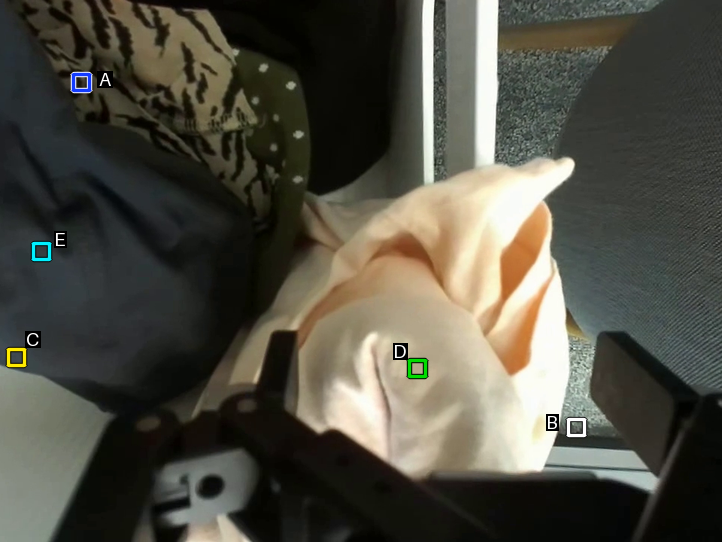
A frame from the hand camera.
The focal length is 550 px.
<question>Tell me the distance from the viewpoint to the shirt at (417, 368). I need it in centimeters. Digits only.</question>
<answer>14.9</answer>
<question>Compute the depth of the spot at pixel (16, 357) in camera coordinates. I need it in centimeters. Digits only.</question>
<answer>18.9</answer>
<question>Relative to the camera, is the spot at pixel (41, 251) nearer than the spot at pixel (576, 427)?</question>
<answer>yes</answer>
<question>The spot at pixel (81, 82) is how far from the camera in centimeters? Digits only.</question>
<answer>20.2</answer>
